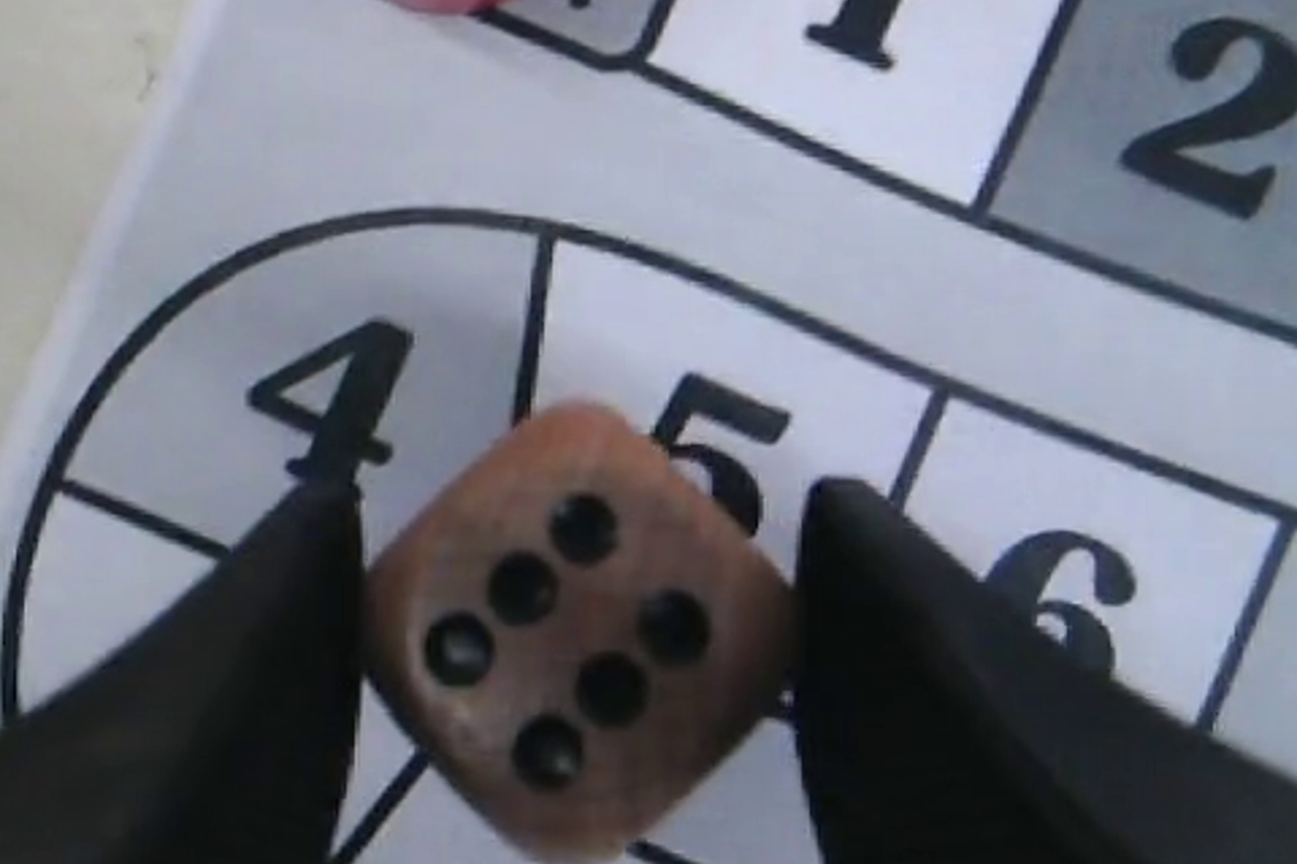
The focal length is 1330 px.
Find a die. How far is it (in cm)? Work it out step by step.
Pixel: (578, 632)
Endpoints: (435, 766), (714, 501)
Apparent size = √((714 - 435)² + (766 - 501)²) = 385 px
True size ≈ 3.0 cm
Distance from the camera = focal length × true size / apparent size = 1330 × 3.0 / 385 = 10.4 cm
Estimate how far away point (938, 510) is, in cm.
17.2
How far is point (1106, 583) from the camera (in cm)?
17.1
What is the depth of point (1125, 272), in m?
0.171
